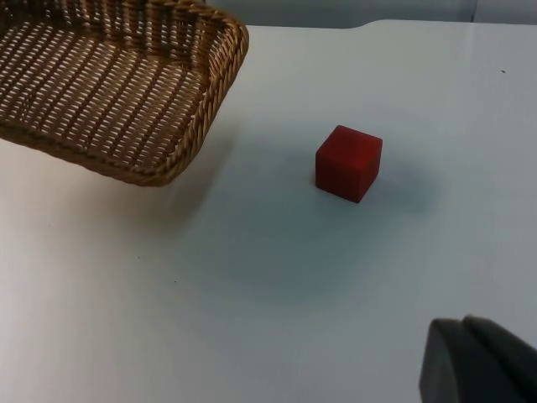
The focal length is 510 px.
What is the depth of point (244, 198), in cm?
52.9
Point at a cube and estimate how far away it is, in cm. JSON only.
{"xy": [348, 163], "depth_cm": 48.0}
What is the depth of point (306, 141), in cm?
58.2
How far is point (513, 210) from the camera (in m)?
0.495
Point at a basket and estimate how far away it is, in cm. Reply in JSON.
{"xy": [126, 92], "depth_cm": 48.5}
